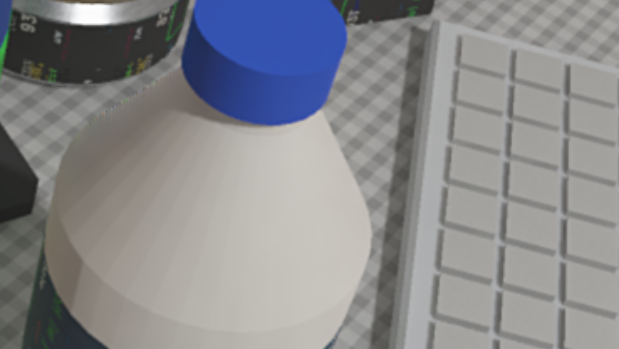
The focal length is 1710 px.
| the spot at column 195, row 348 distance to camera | 343 mm |
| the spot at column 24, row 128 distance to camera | 532 mm |
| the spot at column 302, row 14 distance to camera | 331 mm |
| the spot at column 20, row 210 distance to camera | 501 mm |
